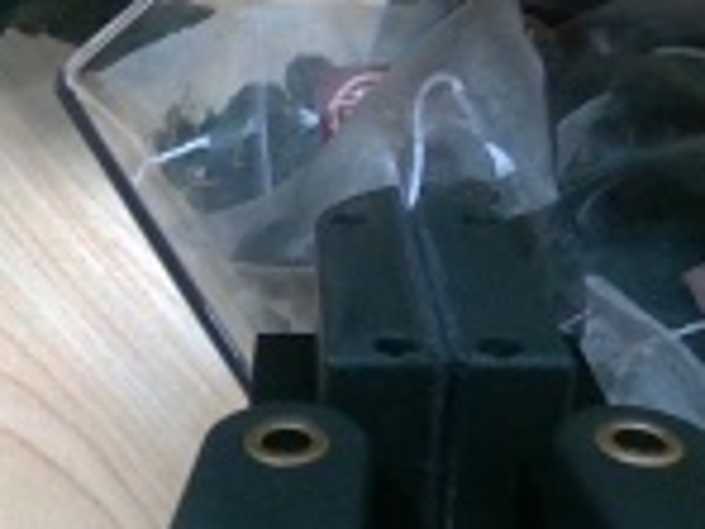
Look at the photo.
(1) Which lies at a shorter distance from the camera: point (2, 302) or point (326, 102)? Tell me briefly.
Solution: The closer one is point (326, 102).
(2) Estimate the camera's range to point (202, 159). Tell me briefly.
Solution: 16.7 cm from the camera.
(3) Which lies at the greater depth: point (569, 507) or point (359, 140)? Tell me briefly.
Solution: point (359, 140)
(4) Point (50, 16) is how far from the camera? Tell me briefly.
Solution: Around 21.9 cm.
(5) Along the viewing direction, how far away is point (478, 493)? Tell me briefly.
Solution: The camera is 8.4 cm from point (478, 493).
